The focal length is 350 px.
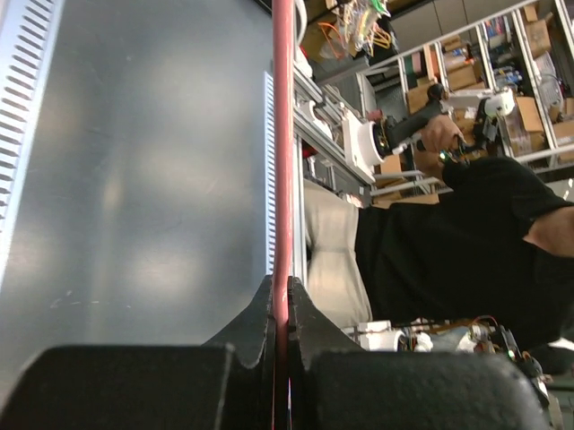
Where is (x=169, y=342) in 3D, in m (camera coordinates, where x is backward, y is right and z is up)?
(-0.376, -0.129, -0.135)

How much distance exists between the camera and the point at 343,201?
1.080 metres

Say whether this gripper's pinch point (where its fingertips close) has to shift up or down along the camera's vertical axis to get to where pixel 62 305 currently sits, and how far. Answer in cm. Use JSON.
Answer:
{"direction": "down", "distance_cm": 5.5}

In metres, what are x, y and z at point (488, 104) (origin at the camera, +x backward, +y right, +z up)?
(-0.745, 0.430, 0.245)

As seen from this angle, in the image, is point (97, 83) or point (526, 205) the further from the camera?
point (526, 205)

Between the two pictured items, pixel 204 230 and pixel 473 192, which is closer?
pixel 204 230

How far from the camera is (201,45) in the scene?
51.1cm

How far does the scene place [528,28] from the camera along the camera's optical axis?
2946mm

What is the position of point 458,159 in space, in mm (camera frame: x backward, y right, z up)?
(-850, 417, 145)

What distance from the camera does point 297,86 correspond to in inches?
29.56

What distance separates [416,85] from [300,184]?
345.1 cm

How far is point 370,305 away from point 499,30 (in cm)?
334.1

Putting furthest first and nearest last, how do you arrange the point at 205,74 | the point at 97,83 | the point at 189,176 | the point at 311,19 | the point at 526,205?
the point at 311,19 > the point at 526,205 > the point at 205,74 > the point at 189,176 > the point at 97,83

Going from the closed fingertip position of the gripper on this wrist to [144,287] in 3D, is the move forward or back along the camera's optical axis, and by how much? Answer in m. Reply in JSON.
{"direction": "back", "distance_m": 0.035}

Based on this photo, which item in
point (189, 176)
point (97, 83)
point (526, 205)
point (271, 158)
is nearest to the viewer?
point (97, 83)

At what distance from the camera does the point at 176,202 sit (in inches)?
16.51

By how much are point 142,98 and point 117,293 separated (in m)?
0.366

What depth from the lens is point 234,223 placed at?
1.649 feet

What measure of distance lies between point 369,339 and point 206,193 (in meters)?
0.486

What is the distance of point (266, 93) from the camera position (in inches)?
25.45

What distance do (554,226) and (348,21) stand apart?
2337 mm

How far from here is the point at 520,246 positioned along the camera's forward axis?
0.815 m

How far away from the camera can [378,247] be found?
95.9 centimetres

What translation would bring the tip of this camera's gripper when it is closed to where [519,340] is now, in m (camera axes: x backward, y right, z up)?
(0.084, 0.046, -0.004)

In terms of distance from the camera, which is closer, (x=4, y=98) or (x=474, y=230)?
(x=4, y=98)

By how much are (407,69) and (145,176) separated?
151.42 inches

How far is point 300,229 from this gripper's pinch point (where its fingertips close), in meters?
0.521
